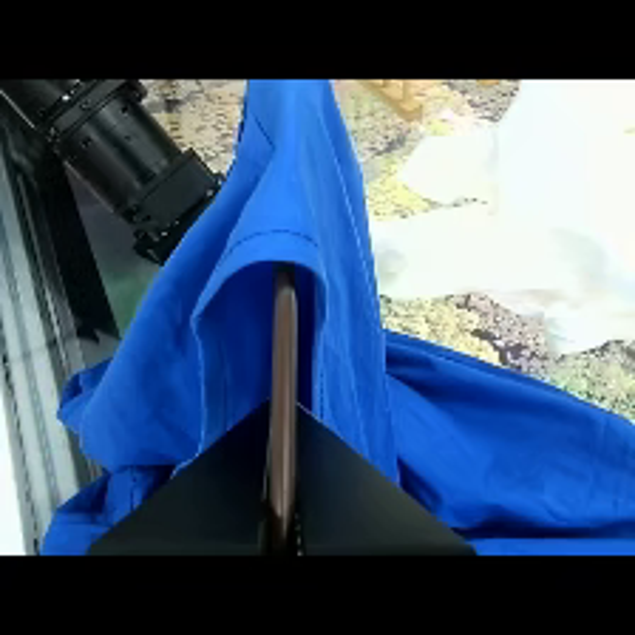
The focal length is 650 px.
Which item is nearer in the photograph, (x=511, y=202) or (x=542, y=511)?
(x=542, y=511)

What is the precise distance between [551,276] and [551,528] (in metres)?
0.23

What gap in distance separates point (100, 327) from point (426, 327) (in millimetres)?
279

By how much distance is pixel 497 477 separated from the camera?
389 millimetres

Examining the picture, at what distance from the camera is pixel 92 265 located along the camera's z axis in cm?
63.0

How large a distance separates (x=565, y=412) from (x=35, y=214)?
1.839 feet

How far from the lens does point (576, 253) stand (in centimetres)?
51.5

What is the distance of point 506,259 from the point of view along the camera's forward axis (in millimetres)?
545

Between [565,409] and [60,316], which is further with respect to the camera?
[60,316]

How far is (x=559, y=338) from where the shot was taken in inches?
19.02

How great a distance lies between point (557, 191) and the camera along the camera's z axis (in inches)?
21.76

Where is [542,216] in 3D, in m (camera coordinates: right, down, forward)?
(0.225, -0.114, 0.548)

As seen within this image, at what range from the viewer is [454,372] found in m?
0.43

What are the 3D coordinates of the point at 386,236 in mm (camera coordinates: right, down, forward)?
(101, -105, 589)

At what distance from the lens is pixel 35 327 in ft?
1.93

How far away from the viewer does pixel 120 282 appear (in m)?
0.60

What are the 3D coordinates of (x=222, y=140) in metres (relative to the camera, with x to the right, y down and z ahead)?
(-0.058, -0.232, 0.711)

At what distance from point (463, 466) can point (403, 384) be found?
2.84 inches

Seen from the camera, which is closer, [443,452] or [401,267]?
[443,452]

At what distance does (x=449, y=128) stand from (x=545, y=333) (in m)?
0.29

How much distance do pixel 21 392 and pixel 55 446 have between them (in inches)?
2.76
